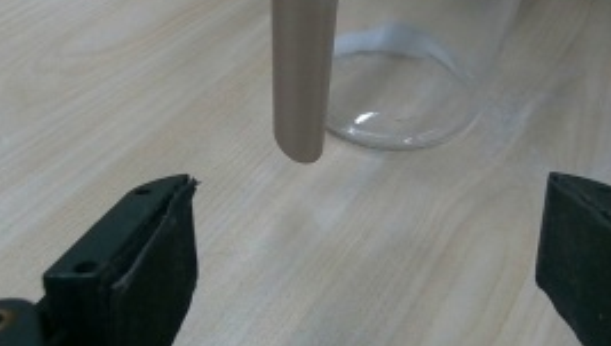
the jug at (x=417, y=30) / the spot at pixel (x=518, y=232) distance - 7.6 centimetres
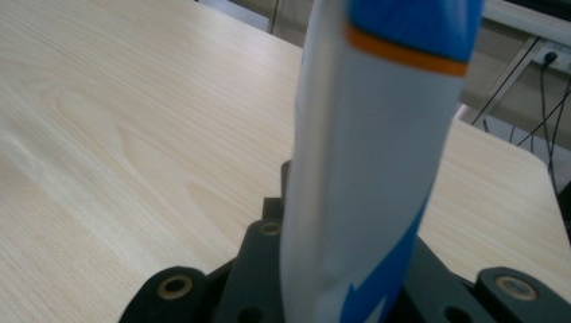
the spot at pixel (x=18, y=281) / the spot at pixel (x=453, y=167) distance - 35.7 centimetres
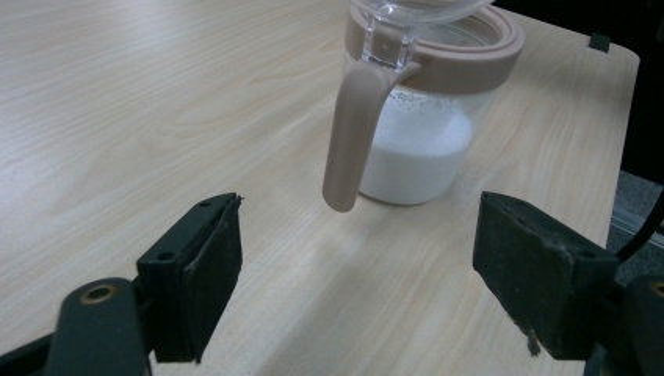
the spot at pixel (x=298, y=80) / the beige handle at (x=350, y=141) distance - 16.6 centimetres
